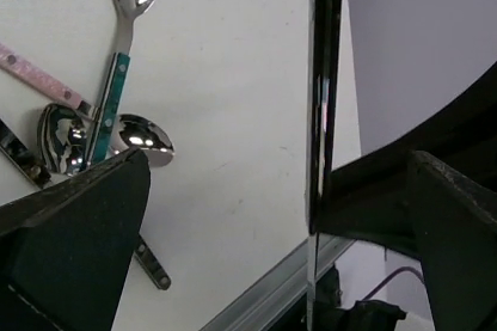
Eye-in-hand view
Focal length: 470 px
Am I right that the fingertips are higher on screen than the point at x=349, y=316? yes
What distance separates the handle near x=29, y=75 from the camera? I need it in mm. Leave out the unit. 325
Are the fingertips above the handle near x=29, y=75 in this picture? no
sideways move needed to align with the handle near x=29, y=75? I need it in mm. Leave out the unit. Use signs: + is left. 179
